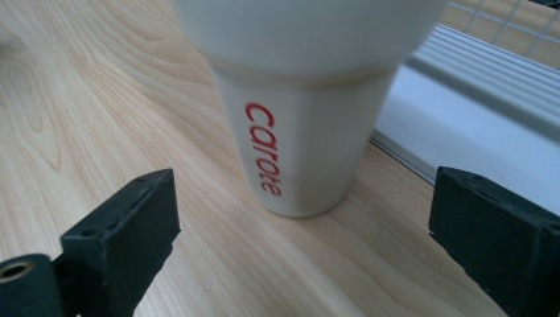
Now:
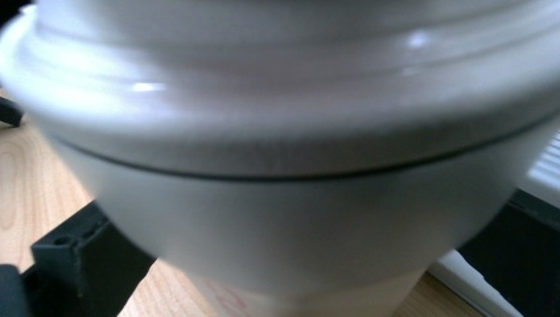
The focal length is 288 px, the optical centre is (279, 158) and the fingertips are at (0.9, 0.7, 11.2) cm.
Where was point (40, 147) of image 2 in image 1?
[46, 63]
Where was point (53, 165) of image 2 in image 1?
[64, 79]
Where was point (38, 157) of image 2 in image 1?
[47, 73]
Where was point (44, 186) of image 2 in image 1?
[62, 98]
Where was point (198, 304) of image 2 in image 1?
[225, 167]
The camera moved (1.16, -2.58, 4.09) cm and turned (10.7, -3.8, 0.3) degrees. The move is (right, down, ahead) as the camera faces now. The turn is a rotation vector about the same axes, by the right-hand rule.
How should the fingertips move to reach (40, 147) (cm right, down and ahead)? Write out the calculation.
Same point in image 1: (46, 63)
Lens distortion: small
Without the rotation = (46, 63) rotated by (-10.7, 3.8, -0.3) degrees = (84, 124)
Shift in x = 84 − 40 = 44 px
Pixels from centre = 84 − 279 = -195 px
Depth = (focal length × move right − pixels from centre × move ahead) / shift = (288 × 1.16 − (-195) × 4.09) / 44 = (334.08 − (-797.55)) / 44 = 1131.63 / 44 = 25.7 cm
Right of the camera ≈ -21.6 cm
Down from the camera ≈ -1.0 cm
Offset = (right, down, depth) − fingertips = (-21.6, -1.0, 25.7) − (0.9, 0.7, 11.2) = (-22.5, -1.7, 14.5) cm
Between the fingers? no
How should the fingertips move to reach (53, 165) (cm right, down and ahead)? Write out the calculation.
Same point in image 1: (64, 79)
Lens distortion: small
Without the rotation = (64, 79) rotated by (-10.7, 3.8, -0.3) degrees = (98, 138)
Shift in x = 98 − 53 = 45 px
Pixels from centre = 98 − 279 = -181 px
Depth = (focal length × move right − pixels from centre × move ahead) / shift = (288 × 1.16 − (-181) × 4.09) / 45 = (334.08 − (-740.29)) / 45 = 1074.37 / 45 = 23.9 cm
Right of the camera ≈ -19.0 cm
Down from the camera ≈ 0.6 cm
Offset = (right, down, depth) − fingertips = (-19.0, 0.6, 23.9) − (0.9, 0.7, 11.2) = (-19.9, -0.1, 12.7) cm
Between the fingers? no
